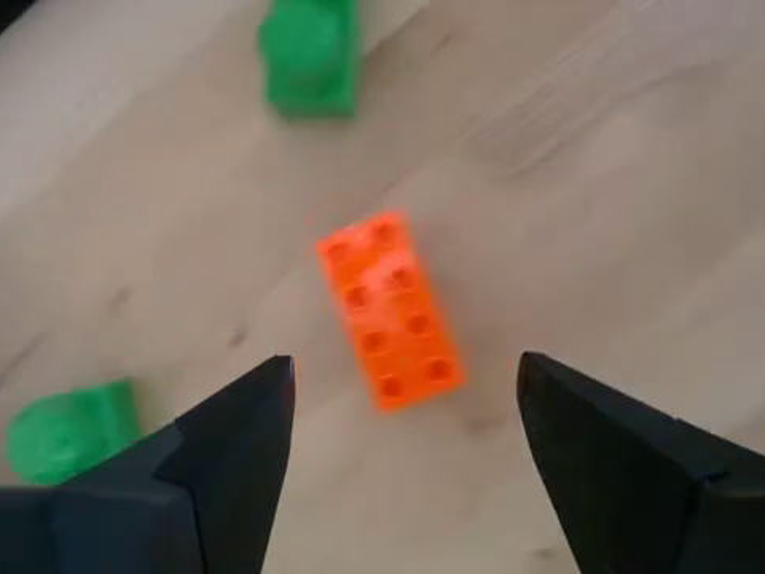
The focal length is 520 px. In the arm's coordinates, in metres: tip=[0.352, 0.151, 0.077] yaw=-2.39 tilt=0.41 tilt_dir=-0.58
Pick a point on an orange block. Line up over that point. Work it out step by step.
Orange block: at (394, 324)
Going straight down, the gripper lands at: (408, 359)
Offset right in the picture: about -0.005 m
Offset up in the picture: about 0.011 m
Picture right, in the arm's axes = (cos(yaw), sin(yaw)) = (cos(-2.39), sin(-2.39)) = (-0.731, -0.683)
Picture up, in the arm's axes = (-sin(yaw), cos(yaw)) = (0.683, -0.731)
Move = offset right * picture right + offset up * picture up = -0.005 * (-0.731, -0.683) + 0.011 * (0.683, -0.731) = (0.011, -0.005) m
New position = tip + move = (0.352, 0.151) + (0.011, -0.005) = (0.363, 0.146) m
Distance to move = sqrt(0.011^2 + (-0.005)^2) = 0.012 m
Already lined up (within 0.02 m)? 0.012 < 0.02, so yes
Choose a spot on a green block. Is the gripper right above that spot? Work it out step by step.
Green block: at (72, 429)
Going straight down, the gripper lands at: (408, 359)
Offset right in the picture: about -0.114 m
Offset up in the picture: about -0.025 m
Picture right, in the arm's axes = (cos(yaw), sin(yaw)) = (cos(-2.39), sin(-2.39)) = (-0.731, -0.683)
Picture up, in the arm's axes = (-sin(yaw), cos(yaw)) = (0.683, -0.731)
Move = offset right * picture right + offset up * picture up = -0.114 * (-0.731, -0.683) + (-0.025) * (0.683, -0.731) = (0.066, 0.096) m
New position = tip + move = (0.352, 0.151) + (0.066, 0.096) = (0.418, 0.247) m
Distance to move = sqrt(0.066^2 + 0.096^2) = 0.116 m
Lined up (within 0.02 m)? 0.116 >= 0.02, so no
